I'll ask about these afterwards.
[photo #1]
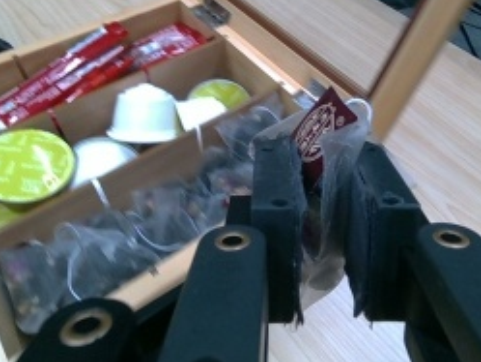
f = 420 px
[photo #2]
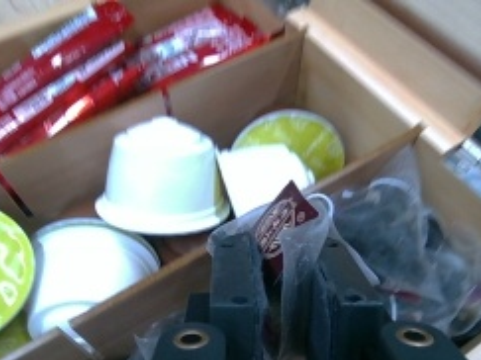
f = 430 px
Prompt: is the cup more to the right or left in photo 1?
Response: Left.

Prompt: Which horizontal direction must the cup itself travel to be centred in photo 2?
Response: Right.

